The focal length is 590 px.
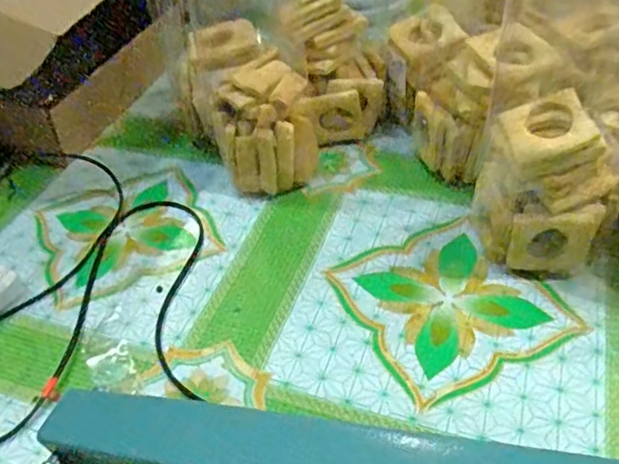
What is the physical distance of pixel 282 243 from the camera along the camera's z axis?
51.5 cm

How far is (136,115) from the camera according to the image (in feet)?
2.268

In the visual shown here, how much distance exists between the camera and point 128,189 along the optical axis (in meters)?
0.584

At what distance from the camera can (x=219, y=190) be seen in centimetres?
57.6

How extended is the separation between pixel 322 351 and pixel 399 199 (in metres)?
0.183

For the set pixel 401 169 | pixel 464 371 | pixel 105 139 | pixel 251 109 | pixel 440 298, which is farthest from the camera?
pixel 105 139

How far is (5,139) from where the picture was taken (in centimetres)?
57.4

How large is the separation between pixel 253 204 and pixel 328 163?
9.2 centimetres

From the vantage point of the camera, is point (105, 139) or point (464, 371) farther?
point (105, 139)

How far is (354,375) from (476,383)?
84 millimetres

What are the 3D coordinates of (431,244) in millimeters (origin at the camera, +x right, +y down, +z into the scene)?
(105, 11, 507)

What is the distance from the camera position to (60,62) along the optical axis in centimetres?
56.4

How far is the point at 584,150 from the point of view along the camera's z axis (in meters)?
0.399

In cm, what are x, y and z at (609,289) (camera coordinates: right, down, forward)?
(23.2, 4.4, 46.0)

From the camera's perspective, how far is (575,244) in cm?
45.5

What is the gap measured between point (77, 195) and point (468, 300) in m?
0.388

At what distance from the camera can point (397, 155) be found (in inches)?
23.41

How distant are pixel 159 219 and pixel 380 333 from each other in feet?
0.794

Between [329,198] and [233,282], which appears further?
[329,198]

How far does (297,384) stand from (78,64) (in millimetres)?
396

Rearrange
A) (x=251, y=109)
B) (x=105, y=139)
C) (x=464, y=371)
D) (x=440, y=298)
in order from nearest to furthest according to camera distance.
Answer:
1. (x=464, y=371)
2. (x=440, y=298)
3. (x=251, y=109)
4. (x=105, y=139)

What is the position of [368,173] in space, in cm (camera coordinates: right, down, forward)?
(5.8, -5.7, 58.2)

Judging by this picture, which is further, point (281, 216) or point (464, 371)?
point (281, 216)
